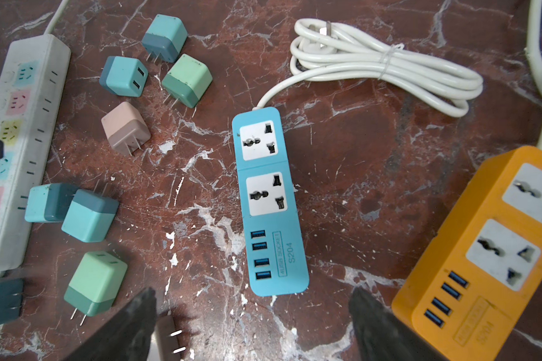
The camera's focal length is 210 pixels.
[request] gap between jaw tips and the pink plug at 166,338? Tell me briefly.
[reply] The pink plug at 166,338 is 15.2 centimetres away.
[request] With respect to the TCP, which is closer, the blue power strip at 266,199 or the orange power strip at 483,257? Tell me briefly.
[reply] Closer one's the blue power strip.
